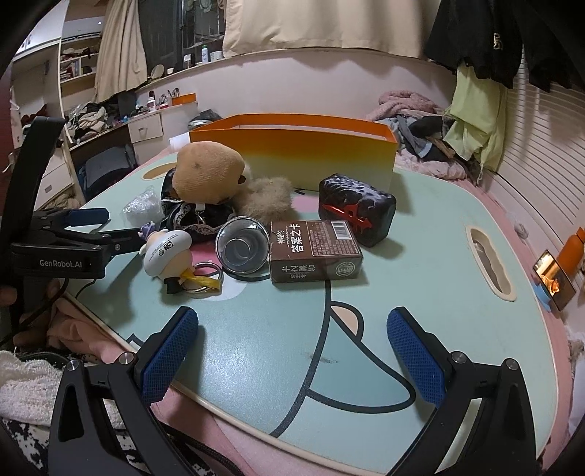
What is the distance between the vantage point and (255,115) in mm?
316

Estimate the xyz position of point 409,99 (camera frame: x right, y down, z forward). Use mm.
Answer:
(654, -809, 925)

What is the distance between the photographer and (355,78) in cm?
105.7

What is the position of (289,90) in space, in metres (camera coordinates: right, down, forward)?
(-0.014, -1.000, 1.210)

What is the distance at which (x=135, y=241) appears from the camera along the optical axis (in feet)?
0.470

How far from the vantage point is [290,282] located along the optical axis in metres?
0.137

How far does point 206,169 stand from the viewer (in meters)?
0.142

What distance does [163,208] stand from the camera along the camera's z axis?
168mm

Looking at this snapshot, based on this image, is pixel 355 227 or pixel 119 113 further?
pixel 119 113

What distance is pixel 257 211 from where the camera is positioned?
0.524 feet

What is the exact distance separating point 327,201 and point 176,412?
0.169m

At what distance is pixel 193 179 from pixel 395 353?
0.162m

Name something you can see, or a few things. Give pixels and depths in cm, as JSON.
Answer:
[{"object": "mint table", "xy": [421, 234], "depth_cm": 18.1}]

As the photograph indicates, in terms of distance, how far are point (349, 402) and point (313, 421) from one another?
1.8 cm

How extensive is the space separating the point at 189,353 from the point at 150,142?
1.657 metres

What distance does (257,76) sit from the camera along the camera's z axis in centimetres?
118.5

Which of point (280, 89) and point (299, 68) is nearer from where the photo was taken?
point (299, 68)

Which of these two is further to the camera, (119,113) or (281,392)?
(119,113)
